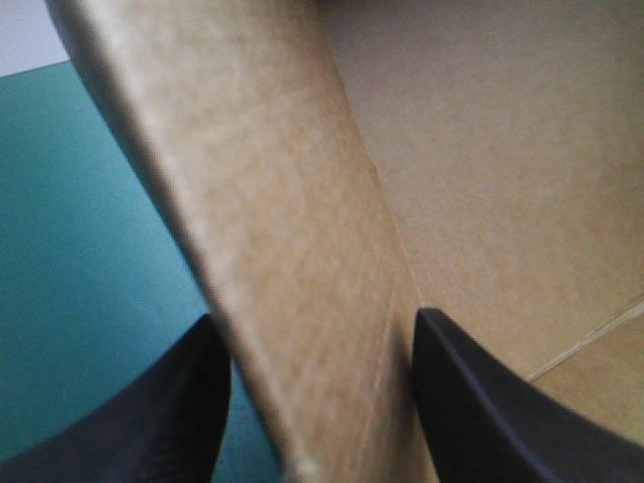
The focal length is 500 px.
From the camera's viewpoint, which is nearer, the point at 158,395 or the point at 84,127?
the point at 158,395

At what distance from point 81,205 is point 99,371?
134 millimetres

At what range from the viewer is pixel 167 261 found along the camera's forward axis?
38.9 centimetres

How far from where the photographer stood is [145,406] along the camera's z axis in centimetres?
7.8

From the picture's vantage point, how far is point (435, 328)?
0.10m

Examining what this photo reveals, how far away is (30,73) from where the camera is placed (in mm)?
456

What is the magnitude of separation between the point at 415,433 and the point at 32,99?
0.45 m

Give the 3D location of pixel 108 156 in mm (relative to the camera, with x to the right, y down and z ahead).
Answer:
(-178, -51, 426)

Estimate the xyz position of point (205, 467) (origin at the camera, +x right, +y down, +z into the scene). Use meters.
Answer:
(-0.022, 0.049, 0.098)

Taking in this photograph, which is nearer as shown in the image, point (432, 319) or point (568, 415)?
point (568, 415)

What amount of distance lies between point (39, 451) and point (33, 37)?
51.1 cm

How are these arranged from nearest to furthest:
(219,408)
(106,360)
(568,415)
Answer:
(568,415) < (219,408) < (106,360)

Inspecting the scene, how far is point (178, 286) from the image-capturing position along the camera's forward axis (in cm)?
38.0

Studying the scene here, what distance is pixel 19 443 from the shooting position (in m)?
0.32

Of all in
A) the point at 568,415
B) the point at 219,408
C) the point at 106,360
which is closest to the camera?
the point at 568,415

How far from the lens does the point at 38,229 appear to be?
0.39 m

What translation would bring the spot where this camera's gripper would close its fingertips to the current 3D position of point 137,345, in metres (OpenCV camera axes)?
(-0.131, 0.061, 0.238)

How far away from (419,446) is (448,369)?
0.04 metres

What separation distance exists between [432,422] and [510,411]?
33mm

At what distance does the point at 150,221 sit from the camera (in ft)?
1.32

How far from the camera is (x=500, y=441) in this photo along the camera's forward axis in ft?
0.23

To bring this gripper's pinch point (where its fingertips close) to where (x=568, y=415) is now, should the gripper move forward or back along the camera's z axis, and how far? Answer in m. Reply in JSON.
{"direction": "back", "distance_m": 0.046}

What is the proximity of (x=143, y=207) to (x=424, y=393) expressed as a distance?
344 millimetres

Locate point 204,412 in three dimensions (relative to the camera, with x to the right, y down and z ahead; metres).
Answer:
(-0.022, 0.038, 0.096)

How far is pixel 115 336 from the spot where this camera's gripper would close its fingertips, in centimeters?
28.6

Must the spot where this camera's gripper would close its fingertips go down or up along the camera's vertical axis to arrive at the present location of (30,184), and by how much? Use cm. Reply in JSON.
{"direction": "up", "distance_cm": 5.8}
